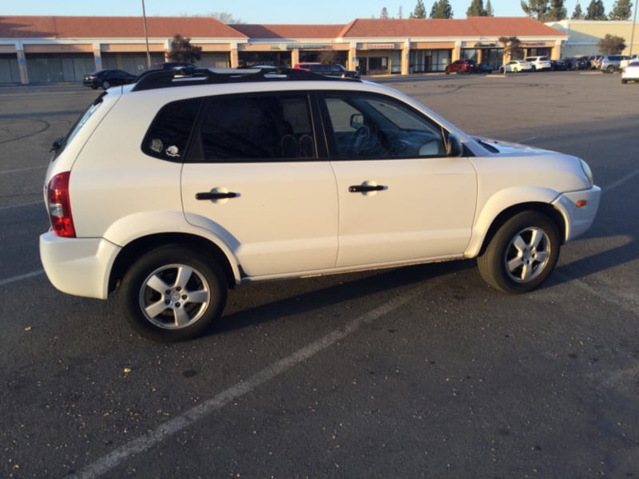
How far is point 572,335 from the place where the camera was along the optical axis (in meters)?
4.30

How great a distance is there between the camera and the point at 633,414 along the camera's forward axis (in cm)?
333

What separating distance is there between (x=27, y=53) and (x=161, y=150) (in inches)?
2505

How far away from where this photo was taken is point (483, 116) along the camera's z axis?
18609 mm

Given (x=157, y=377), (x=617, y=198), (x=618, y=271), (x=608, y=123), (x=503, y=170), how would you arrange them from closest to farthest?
(x=157, y=377), (x=503, y=170), (x=618, y=271), (x=617, y=198), (x=608, y=123)

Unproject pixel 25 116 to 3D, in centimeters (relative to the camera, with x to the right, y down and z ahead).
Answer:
(-1144, -480, 2198)

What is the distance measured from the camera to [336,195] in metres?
4.27

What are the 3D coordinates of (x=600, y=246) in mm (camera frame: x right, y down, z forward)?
(3144, 76, 6332)

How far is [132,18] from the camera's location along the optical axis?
6172 centimetres

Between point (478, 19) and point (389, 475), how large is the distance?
80565 mm

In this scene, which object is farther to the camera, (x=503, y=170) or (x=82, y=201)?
(x=503, y=170)

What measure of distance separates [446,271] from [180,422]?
3202mm

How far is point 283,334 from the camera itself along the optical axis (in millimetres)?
4398

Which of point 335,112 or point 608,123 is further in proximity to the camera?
point 608,123

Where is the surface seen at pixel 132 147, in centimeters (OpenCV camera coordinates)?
(-130, -64, 395)

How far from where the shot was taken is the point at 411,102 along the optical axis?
15.0 ft

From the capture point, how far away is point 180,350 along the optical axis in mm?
4172

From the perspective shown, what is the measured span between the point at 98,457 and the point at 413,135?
339 centimetres

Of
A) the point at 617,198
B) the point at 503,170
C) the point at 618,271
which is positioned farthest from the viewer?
the point at 617,198

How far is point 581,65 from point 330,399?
7326 centimetres

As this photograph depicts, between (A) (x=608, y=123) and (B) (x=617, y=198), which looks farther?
(A) (x=608, y=123)

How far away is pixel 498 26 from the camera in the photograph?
2899 inches

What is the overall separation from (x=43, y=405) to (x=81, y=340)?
0.86 metres
